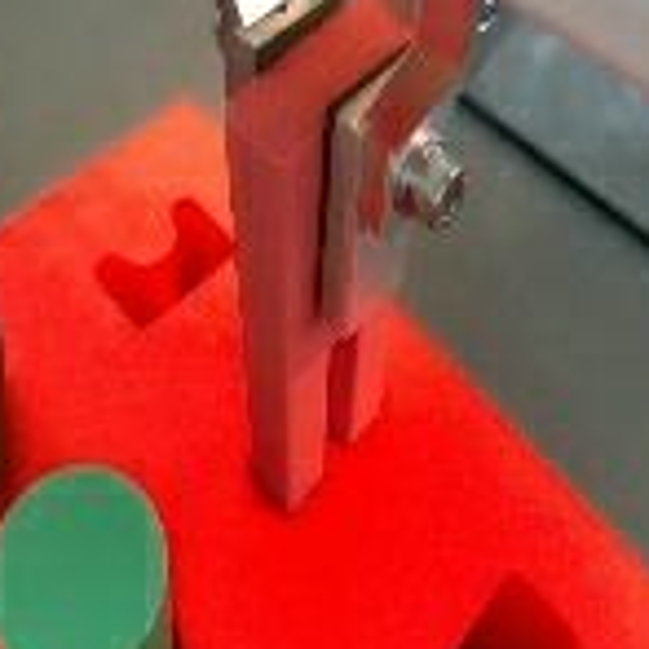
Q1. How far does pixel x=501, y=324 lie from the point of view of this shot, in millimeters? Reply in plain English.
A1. Pixel x=501, y=324 has a depth from the camera of 302 millimeters.

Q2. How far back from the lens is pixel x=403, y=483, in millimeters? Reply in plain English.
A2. The distance between the lens and pixel x=403, y=483 is 185 millimeters.

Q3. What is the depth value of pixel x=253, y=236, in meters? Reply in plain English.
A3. The estimated depth of pixel x=253, y=236 from the camera is 0.127 meters.

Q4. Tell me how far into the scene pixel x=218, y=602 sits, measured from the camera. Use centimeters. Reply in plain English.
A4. Looking through the camera, pixel x=218, y=602 is about 16.5 centimeters away.

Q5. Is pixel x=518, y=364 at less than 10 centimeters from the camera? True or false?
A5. false

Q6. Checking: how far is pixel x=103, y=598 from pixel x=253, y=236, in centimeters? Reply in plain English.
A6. The estimated distance from pixel x=253, y=236 to pixel x=103, y=598 is 5.6 centimeters.

